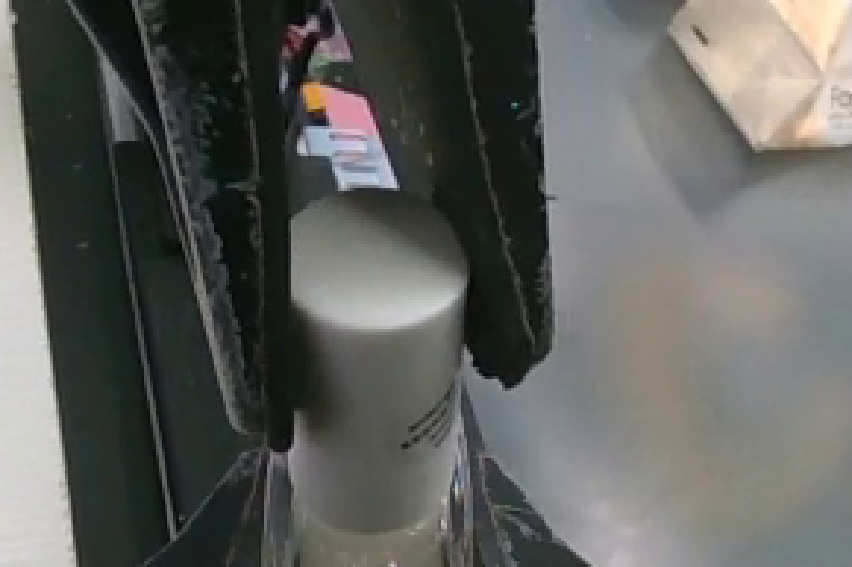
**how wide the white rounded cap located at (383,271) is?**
1.3 cm

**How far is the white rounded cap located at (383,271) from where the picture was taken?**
9.0 cm

